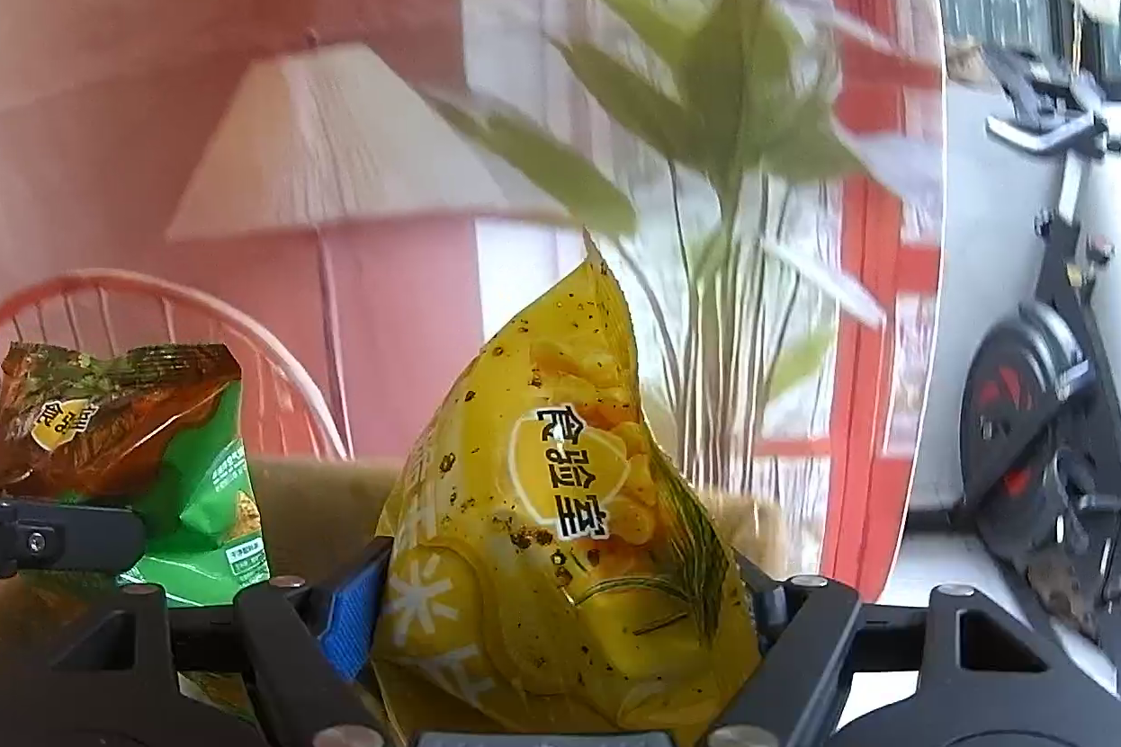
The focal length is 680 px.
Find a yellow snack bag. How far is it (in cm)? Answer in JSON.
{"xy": [561, 588], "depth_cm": 10.8}
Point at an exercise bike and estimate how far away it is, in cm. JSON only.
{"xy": [1052, 499], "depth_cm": 67.8}
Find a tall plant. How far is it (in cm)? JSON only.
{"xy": [731, 89], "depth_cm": 43.3}
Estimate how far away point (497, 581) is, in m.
0.11
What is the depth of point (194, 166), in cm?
40.6
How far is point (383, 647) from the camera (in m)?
0.11
